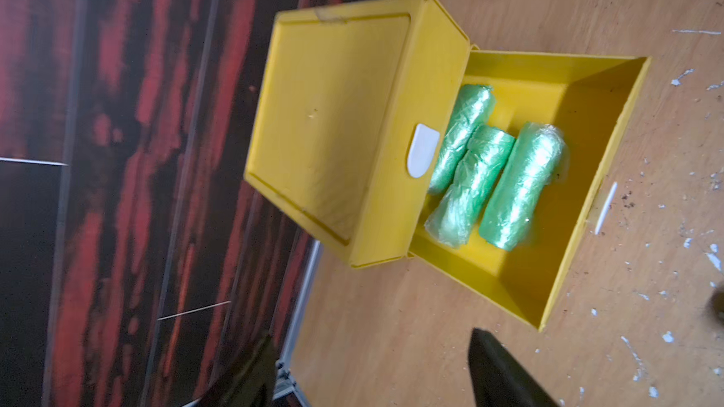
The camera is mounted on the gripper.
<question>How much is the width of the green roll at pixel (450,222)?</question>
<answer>3.4 centimetres.</answer>
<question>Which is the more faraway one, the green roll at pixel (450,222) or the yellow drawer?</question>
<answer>The green roll.</answer>
